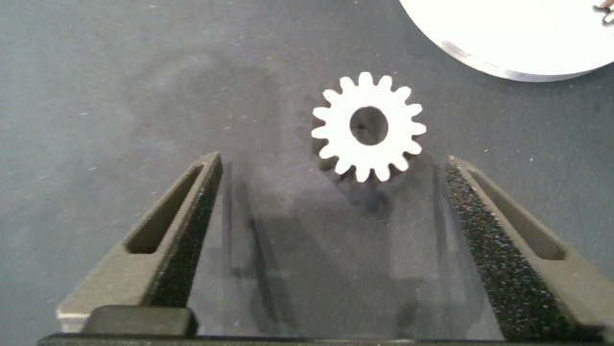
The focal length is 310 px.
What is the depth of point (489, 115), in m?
0.144
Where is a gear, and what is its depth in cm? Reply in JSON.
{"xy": [366, 95], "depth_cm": 11.9}
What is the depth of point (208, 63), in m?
0.144
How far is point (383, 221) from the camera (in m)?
0.136
